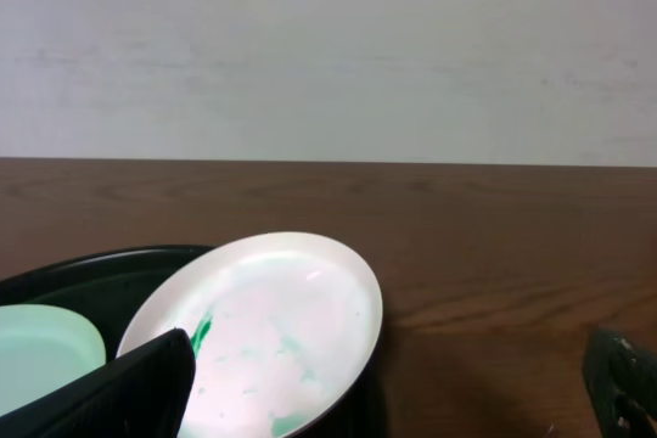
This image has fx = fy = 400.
How much space is there between your fingertips and the white plate at (271, 299)?
23.2 cm
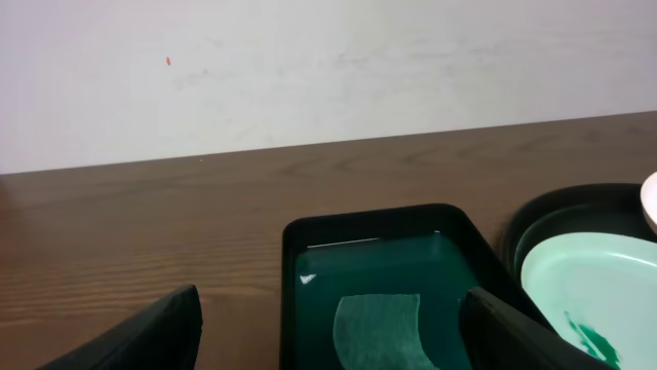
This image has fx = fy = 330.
How much space is there between your fingertips and the white plate at (589, 270)?
32.4 cm
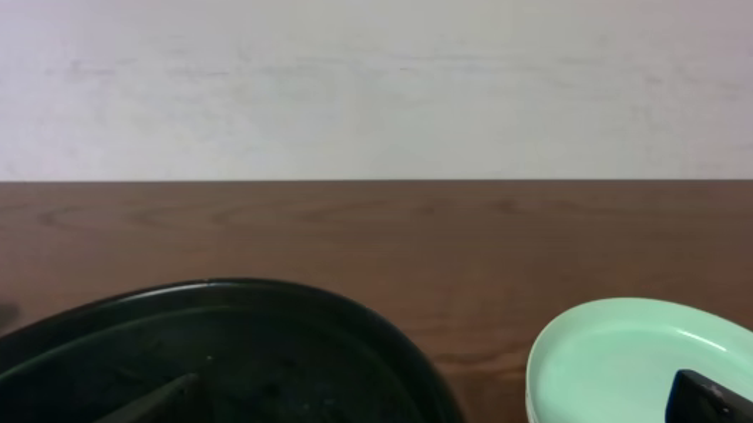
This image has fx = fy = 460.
How much space is there between your fingertips and the top plate at (612, 349)?
24.9 cm
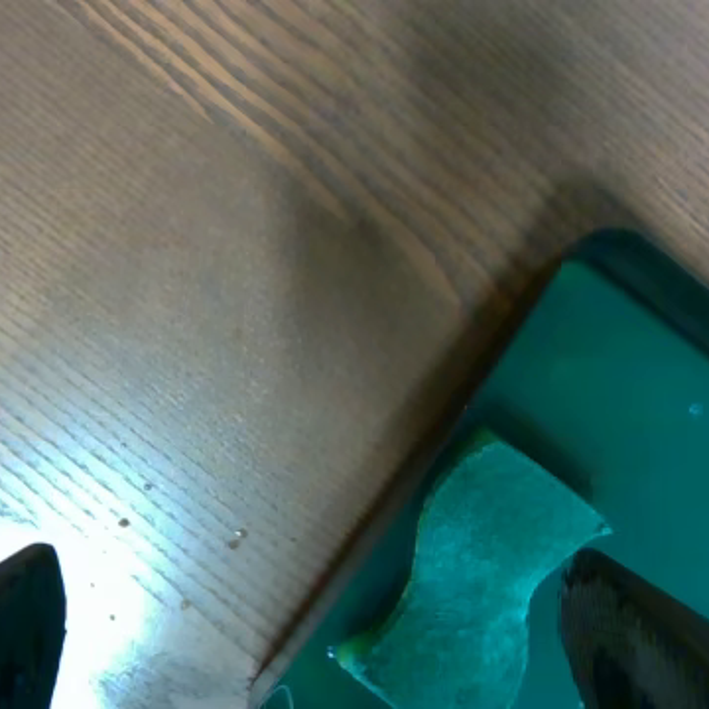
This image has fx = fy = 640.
How much space is there between your fingertips and the sponge at (509, 522)?
18.7 cm
